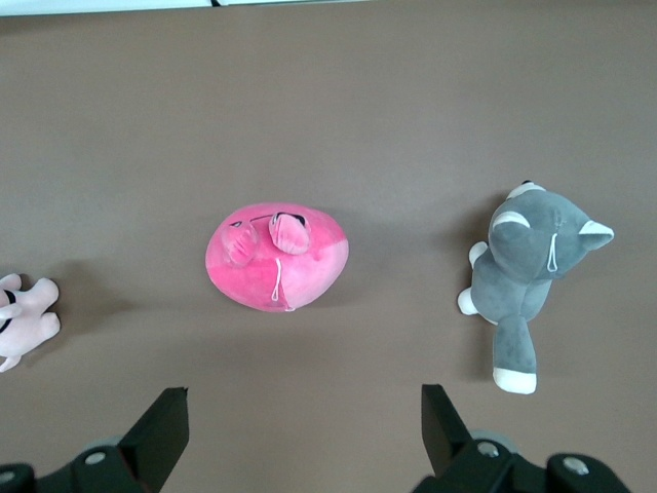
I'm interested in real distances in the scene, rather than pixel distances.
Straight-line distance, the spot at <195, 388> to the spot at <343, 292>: 28.3 centimeters.
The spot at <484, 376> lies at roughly 62.0 centimeters from the camera.
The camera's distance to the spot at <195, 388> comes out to 63.1 centimeters.
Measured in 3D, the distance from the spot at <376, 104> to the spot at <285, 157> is 16.1 centimeters.
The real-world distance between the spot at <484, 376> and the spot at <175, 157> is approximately 59.3 centimeters.
